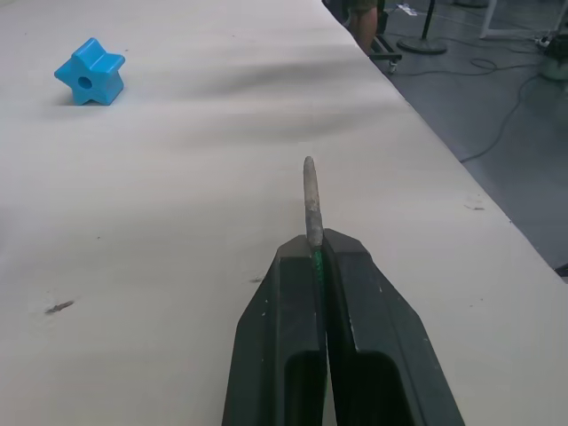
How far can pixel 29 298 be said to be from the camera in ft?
0.358

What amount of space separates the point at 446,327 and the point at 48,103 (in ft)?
0.810

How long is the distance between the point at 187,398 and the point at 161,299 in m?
0.033

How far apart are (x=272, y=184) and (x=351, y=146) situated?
53mm

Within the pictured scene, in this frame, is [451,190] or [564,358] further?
[451,190]

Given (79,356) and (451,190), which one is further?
(451,190)

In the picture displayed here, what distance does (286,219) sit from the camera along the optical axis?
0.138 meters

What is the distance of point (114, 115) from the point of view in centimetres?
20.5

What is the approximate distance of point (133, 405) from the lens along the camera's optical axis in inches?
3.36

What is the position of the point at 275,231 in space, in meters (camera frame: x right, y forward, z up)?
(-0.003, 0.132, -0.007)

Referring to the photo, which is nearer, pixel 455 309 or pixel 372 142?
pixel 455 309

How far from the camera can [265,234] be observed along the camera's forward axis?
0.429 feet

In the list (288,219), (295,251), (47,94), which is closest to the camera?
(295,251)

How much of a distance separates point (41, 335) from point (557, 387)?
14.1cm

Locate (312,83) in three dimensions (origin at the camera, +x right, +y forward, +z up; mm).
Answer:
(21, 246, 90)

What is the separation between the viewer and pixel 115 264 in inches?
4.70

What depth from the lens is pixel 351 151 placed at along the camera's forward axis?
179 millimetres

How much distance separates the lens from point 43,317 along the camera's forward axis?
10.4cm

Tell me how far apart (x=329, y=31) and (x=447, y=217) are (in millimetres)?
282

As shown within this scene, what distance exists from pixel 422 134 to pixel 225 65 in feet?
0.533

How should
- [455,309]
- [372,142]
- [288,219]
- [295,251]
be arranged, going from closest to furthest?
[295,251], [455,309], [288,219], [372,142]

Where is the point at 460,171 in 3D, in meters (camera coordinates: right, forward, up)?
(0.085, 0.167, 0.019)

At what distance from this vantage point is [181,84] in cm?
24.2
